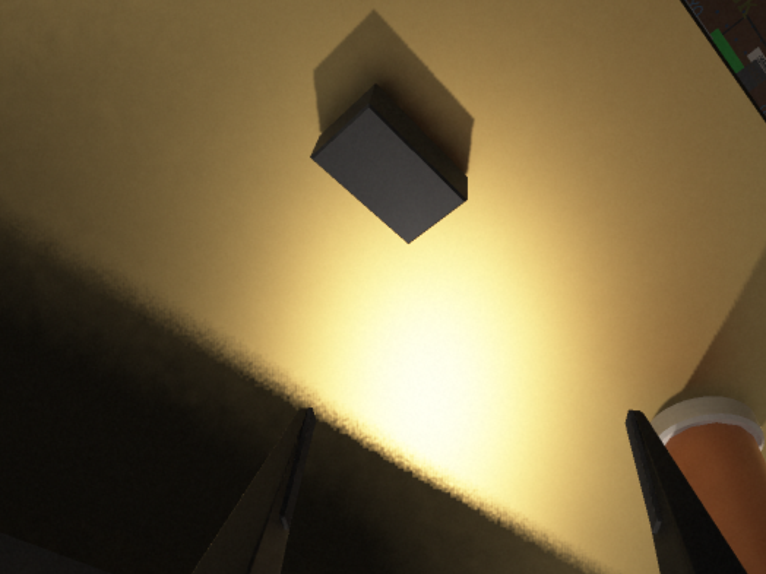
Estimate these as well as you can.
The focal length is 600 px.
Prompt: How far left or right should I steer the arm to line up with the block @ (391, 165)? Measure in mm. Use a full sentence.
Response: Laterally, the block @ (391, 165) lies away from the gripper tips by 42mm left.

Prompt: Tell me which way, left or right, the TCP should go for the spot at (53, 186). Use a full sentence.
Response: Relative to the gripper, the spot at (53, 186) is on the left.

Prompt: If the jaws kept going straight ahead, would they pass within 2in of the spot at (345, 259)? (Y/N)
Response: N

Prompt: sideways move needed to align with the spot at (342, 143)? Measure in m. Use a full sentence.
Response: The side offset from the fingertips to the spot at (342, 143) works out to 0.066m left.

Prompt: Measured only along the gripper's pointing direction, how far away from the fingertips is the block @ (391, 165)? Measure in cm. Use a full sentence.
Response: The remaining forward travel before the fingers are even with the block @ (391, 165) is 19.6cm.

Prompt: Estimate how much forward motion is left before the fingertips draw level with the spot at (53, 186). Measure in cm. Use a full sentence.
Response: The approach depth from the fingertips to the spot at (53, 186) is about 22.5cm.

